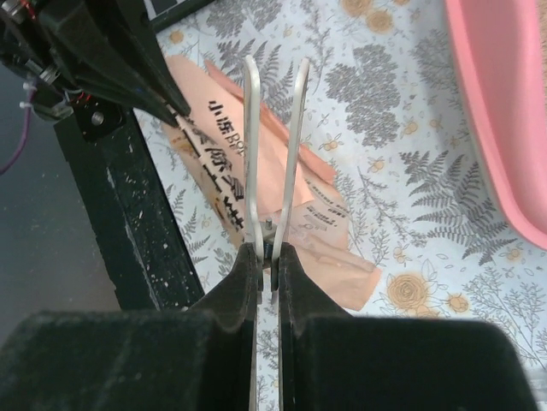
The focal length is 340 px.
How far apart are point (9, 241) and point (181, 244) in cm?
28.7

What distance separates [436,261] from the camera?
15.25 inches

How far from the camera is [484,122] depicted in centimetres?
31.0

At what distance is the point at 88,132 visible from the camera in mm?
492

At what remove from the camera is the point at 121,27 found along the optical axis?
0.701 ft

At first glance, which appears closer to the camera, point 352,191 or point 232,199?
point 232,199

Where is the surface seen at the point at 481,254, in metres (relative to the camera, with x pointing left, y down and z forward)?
(-0.236, 0.052, 0.378)

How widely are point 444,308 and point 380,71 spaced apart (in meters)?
0.293

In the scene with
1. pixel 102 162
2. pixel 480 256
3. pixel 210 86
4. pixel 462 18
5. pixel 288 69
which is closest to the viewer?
pixel 210 86

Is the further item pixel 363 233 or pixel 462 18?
pixel 363 233

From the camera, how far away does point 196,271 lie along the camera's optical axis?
45.0 centimetres

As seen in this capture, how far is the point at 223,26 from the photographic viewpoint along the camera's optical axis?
46.1 centimetres

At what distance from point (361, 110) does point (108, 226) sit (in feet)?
1.243

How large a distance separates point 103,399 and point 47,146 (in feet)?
1.947

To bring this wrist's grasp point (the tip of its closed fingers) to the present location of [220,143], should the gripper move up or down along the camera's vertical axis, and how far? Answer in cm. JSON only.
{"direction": "up", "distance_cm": 7.3}

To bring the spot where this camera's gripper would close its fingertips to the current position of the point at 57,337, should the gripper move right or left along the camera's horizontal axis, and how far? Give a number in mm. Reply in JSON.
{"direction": "left", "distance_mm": 20}

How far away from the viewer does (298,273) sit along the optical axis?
0.108 m

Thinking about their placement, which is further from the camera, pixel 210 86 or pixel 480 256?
pixel 480 256

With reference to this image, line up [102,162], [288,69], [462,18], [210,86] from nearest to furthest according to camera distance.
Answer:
[210,86] < [462,18] < [288,69] < [102,162]

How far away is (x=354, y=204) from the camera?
41.0 centimetres

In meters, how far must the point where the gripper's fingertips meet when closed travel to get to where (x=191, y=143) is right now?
0.147

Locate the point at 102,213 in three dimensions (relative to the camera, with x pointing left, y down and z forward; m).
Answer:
(0.247, 0.006, 0.480)

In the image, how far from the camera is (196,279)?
448mm

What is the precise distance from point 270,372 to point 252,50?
1.374 ft

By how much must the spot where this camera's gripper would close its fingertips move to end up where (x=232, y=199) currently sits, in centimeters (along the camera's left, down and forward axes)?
(3.1, -2.7, 11.1)

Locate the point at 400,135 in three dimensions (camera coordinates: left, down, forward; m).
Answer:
(-0.153, -0.089, 0.405)

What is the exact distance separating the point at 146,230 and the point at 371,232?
301 mm
